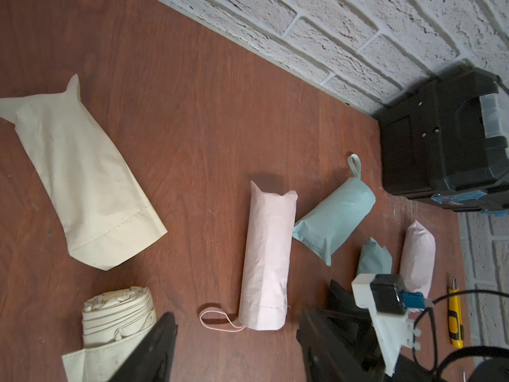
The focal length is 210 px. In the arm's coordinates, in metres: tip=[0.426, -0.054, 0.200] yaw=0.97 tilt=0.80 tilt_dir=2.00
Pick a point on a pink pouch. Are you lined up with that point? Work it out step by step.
Pink pouch: at (262, 311)
Spot straight below the gripper: (168, 270)
Offset right in the image ≈ 0.108 m
Offset up in the image ≈ -0.048 m
Image right, in the arm's axes = (cos(yaw), sin(yaw)) = (cos(0.97), sin(0.97)) = (0.565, 0.825)
Image up, in the arm's axes = (-sin(yaw), cos(yaw)) = (-0.825, 0.565)
Move = offset right × image right + offset up × image up = 0.108 × (0.565, 0.825) + (-0.048) × (-0.825, 0.565) = (0.101, 0.062) m
Goal = tip + move = (0.426, -0.054) + (0.101, 0.062) = (0.527, 0.008) m
Length of the move = √(0.101² + 0.062²) = 0.119 m
Lined up (within 0.02 m)? 0.119 ≥ 0.02, so no
